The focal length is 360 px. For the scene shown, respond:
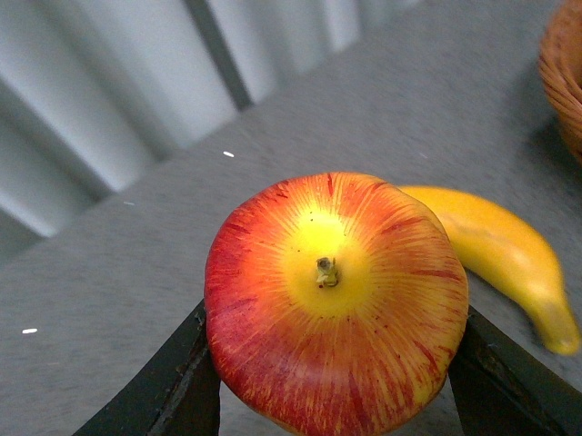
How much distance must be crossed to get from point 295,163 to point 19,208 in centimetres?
26.3

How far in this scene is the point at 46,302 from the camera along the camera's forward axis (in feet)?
0.992

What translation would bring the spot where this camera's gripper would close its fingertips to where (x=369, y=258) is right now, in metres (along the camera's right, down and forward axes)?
(0.008, -0.014, -0.023)

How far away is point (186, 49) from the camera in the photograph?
336 mm

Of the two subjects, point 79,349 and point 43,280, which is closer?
point 79,349

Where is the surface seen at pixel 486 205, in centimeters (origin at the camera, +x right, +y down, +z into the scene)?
(10.7, -1.0, 19.8)

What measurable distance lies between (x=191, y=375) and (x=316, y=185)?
0.051 m

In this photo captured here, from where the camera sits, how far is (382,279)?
76mm

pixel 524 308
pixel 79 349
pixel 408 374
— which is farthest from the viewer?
pixel 79 349

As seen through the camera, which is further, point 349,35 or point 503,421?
point 349,35

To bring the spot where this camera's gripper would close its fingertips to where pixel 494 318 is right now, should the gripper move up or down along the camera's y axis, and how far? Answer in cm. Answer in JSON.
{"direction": "down", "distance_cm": 3.1}

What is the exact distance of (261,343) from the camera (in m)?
0.072

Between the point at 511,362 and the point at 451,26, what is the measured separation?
15.93 inches

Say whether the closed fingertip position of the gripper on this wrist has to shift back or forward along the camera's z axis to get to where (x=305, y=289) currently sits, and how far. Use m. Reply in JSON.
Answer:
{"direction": "back", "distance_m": 0.024}

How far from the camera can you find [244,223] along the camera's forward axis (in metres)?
0.087

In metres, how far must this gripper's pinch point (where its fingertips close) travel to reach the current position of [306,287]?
0.026

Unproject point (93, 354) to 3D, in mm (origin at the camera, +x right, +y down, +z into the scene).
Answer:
(-141, 94, 257)

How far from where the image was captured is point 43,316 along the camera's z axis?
29.3 cm

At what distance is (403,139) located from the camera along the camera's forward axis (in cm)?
29.9

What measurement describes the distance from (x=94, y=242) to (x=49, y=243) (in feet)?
0.186

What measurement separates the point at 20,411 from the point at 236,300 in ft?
0.870

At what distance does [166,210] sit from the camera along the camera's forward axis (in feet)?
1.084

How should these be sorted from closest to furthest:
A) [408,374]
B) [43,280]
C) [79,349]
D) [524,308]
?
[408,374] → [524,308] → [79,349] → [43,280]

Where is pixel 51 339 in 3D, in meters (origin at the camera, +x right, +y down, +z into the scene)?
(-0.184, 0.089, 0.276)

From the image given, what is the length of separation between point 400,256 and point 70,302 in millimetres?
303

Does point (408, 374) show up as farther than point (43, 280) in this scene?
No

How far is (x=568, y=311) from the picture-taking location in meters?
0.172
